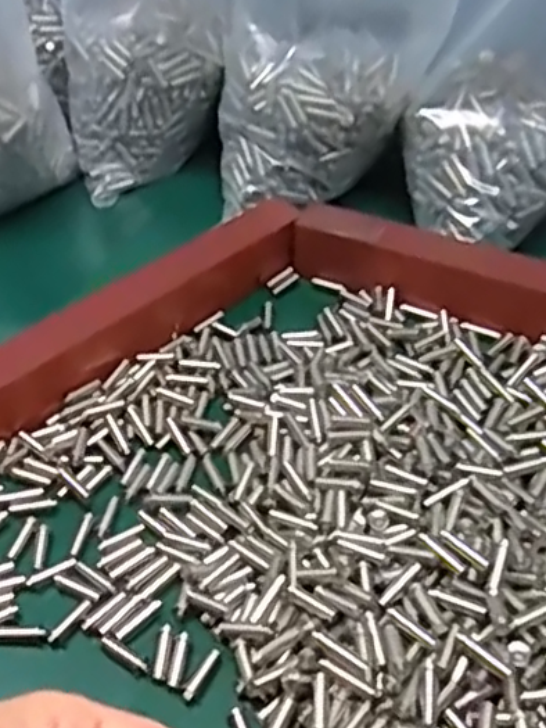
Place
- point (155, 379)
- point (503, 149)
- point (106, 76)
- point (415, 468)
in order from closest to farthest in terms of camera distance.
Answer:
point (415, 468)
point (155, 379)
point (503, 149)
point (106, 76)

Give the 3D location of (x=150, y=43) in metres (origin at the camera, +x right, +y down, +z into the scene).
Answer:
(-0.079, -0.206, 0.505)

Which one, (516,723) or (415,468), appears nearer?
(516,723)

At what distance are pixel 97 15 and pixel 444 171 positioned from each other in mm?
252

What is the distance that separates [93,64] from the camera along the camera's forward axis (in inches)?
20.09

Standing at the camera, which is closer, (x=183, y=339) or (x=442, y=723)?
(x=442, y=723)

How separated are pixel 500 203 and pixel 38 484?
29.0 centimetres

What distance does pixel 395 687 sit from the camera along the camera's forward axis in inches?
11.20

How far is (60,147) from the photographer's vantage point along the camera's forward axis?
52.6 centimetres

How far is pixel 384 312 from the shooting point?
17.44 inches

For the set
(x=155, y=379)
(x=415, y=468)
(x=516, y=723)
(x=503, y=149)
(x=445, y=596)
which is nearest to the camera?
(x=516, y=723)

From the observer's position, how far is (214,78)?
51.8 centimetres

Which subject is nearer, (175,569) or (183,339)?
(175,569)

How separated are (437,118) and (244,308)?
155 mm

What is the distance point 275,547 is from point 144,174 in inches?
12.31

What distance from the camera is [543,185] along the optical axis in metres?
0.455

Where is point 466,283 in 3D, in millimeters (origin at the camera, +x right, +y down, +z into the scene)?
(103, -43, 438)

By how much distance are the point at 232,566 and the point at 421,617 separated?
0.076 metres

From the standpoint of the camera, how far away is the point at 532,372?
1.335 ft

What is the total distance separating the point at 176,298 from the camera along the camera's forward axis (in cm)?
42.4

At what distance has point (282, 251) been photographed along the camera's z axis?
461 mm

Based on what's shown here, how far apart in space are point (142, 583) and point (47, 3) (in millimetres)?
418

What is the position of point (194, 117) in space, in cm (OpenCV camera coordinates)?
(-5.3, -16.7, 53.7)
